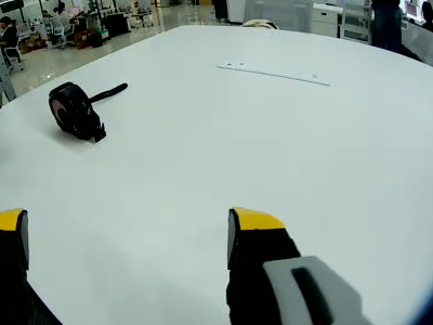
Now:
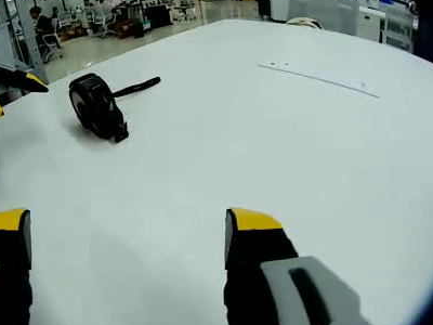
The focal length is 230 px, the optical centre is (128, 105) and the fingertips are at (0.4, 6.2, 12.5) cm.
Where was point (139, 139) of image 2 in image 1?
[116, 141]
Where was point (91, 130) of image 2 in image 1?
[72, 133]
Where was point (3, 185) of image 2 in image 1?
out of view
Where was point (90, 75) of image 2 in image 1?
[68, 83]
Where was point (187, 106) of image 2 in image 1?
[156, 107]
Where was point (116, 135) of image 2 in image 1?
[95, 135]
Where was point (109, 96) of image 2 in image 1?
[87, 102]
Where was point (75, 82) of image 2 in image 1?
[55, 91]
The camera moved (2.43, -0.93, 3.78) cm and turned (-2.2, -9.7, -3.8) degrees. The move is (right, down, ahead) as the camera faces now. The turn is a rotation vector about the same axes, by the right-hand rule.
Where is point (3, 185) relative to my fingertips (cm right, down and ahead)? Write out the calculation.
Match in image 1: out of view, so can't triangulate
Depth ~ 27.4 cm
Right of the camera ~ -17.6 cm
Down from the camera ~ 11.3 cm
Offset = (right, down, depth) - fingertips = (-17.6, 11.3, 27.4) - (0.4, 6.2, 12.5) = (-18.0, 5.1, 14.9) cm
Between the fingers? no
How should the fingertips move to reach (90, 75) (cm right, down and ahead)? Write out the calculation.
Match in image 1: (68, 83)
Lens distortion: too large to triangulate
Depth ~ 34.3 cm
Right of the camera ~ -5.9 cm
Down from the camera ~ -4.5 cm
Offset = (right, down, depth) - fingertips = (-5.9, -4.5, 34.3) - (0.4, 6.2, 12.5) = (-6.3, -10.7, 21.8) cm
Between the fingers? no
